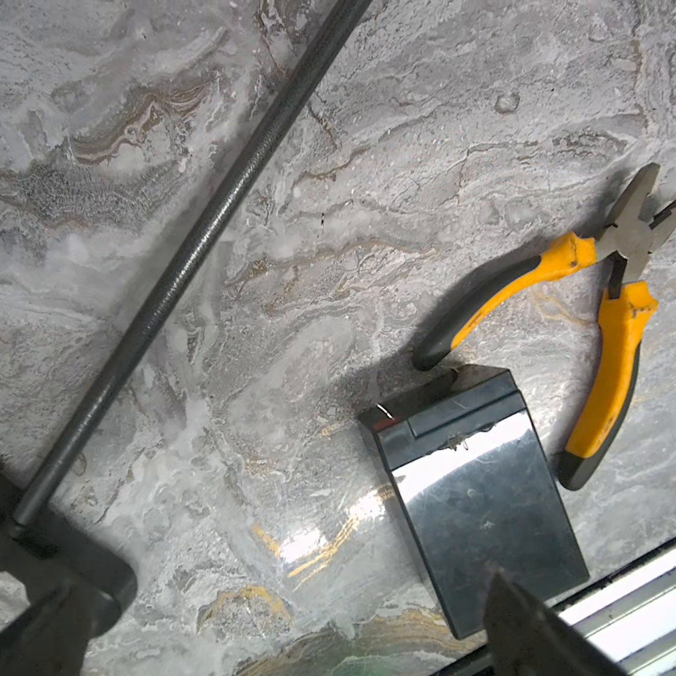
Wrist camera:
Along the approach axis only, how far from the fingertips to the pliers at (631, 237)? ~16 cm
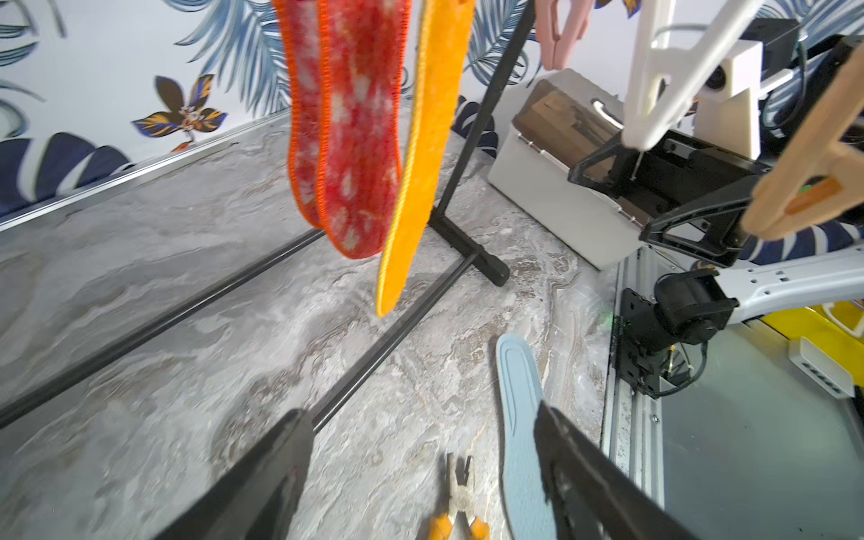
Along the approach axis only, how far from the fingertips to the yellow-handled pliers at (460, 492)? ~11 cm
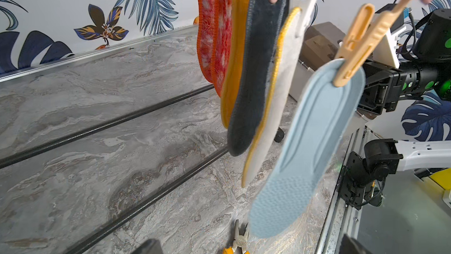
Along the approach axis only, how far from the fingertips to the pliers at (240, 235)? ~21 cm
